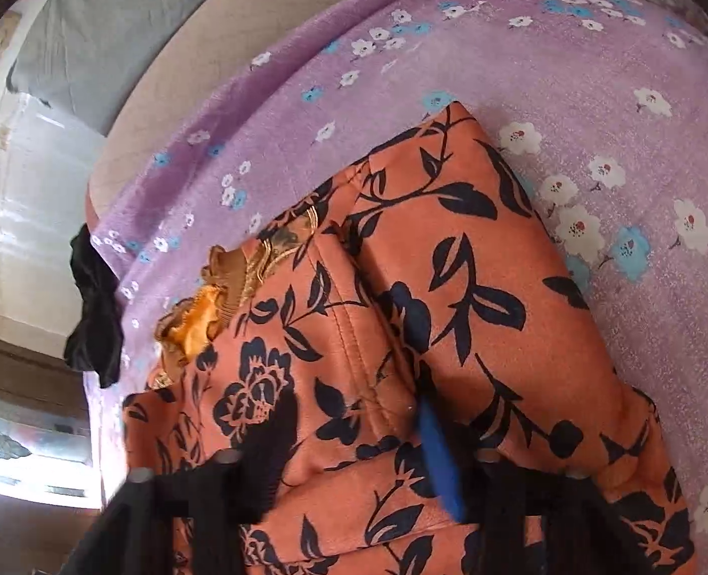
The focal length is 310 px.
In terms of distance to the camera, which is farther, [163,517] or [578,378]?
[578,378]

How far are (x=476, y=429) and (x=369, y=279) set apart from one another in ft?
0.260

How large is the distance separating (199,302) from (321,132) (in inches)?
7.21

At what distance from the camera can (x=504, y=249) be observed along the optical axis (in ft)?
0.346

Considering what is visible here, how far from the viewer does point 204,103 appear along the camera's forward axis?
27.7 cm

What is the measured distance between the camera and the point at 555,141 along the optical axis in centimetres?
11.9

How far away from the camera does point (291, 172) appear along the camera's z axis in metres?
0.247

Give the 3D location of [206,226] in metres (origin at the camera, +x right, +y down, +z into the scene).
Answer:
(-0.168, -0.072, 0.319)

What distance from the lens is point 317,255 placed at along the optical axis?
158 millimetres

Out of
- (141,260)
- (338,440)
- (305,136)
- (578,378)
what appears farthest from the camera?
(141,260)

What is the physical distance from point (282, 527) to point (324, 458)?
0.198ft

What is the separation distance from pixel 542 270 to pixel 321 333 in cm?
9.9

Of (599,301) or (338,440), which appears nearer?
(599,301)

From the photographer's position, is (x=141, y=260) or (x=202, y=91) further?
(x=141, y=260)

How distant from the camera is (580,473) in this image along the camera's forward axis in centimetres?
6.3

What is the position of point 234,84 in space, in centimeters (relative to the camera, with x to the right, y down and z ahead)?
(-12.8, -22.5, 26.5)

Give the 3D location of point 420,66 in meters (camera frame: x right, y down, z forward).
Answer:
(0.053, -0.180, 0.199)

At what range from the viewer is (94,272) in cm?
45.3

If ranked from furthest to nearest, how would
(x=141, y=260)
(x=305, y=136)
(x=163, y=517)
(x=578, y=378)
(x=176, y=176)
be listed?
(x=141, y=260), (x=176, y=176), (x=305, y=136), (x=578, y=378), (x=163, y=517)

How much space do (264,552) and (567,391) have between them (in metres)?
0.179

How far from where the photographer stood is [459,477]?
66 mm

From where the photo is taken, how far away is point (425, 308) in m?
0.120

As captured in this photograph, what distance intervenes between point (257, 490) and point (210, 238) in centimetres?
29.2
